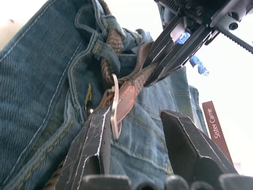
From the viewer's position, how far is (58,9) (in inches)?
4.57

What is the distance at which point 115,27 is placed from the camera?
135 mm

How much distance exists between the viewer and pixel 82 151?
60 millimetres

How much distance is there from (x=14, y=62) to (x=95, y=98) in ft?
0.184

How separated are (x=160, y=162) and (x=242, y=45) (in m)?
0.122

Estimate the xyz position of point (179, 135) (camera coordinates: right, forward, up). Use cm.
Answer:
(2.4, 7.3, -1.9)

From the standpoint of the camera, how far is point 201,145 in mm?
63

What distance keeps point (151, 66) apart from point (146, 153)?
0.257 ft

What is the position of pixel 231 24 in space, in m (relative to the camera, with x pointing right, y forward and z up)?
(0.078, 0.116, 0.054)

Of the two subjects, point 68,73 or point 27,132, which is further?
point 68,73

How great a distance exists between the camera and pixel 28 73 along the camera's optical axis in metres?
0.089

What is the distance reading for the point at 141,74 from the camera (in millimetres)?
133

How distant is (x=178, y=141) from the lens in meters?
0.073

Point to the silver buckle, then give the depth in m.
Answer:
(114, 106), 0.096 m

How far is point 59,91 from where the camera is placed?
0.101 meters

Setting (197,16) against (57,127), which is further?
(197,16)

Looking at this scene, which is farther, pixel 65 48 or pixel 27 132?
pixel 65 48

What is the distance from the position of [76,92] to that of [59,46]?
0.117ft
